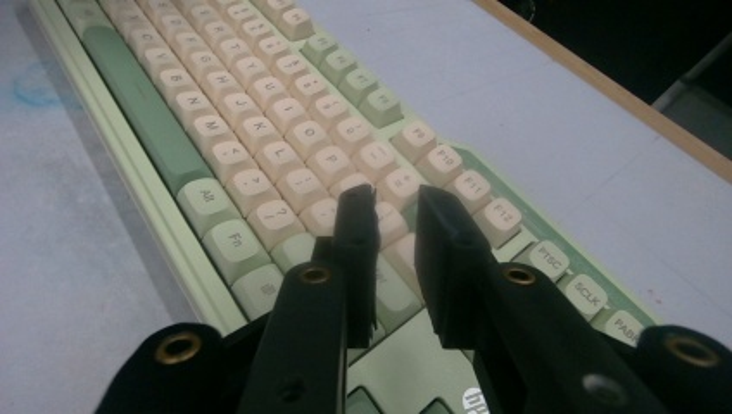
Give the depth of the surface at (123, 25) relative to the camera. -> 20.0 cm
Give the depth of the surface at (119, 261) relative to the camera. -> 15.2 cm
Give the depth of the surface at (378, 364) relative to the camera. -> 13.0 cm
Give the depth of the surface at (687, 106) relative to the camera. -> 129.1 cm
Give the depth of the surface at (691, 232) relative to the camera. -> 25.9 cm
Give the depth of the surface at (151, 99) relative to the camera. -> 17.3 cm
